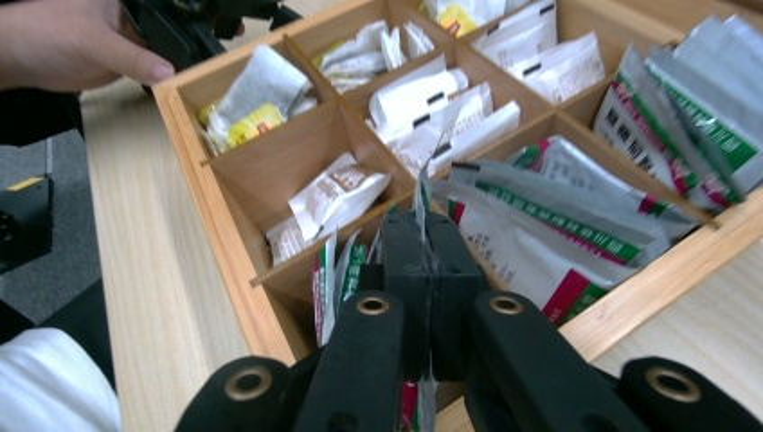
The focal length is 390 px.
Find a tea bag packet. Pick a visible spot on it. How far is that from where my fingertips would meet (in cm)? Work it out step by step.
Where the fingertips would meet: at (411, 238), depth ~ 11.2 cm
Tea bag packet: at (337, 197), depth ~ 17.5 cm
Forward = object depth - fingertip depth = 17.5 - 11.2 = 6.3 cm
Right of the fingertips ~ -2.8 cm
Down from the fingertips ~ -1.5 cm
Distance = sqrt(forward**2 + right**2 + down**2) = sqrt(6.3**2 + (-2.8)**2 + (-1.5)**2) = 7.1 cm
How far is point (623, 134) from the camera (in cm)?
16.4
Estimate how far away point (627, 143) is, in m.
0.16
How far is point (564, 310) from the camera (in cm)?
13.7
